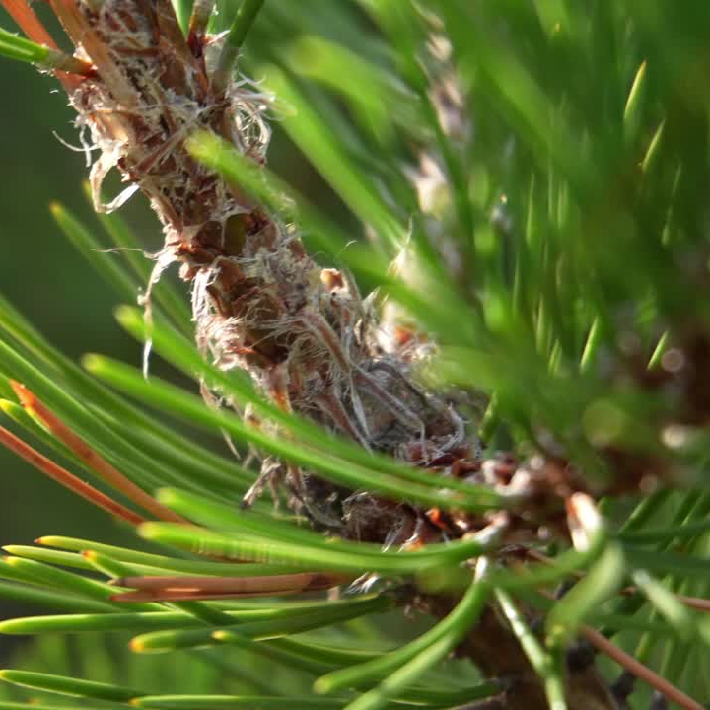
Q1. What distance is the orange-tipped needle at (x=235, y=583) from the camera at, in cm? Spell it out.
A1. seventeen centimetres

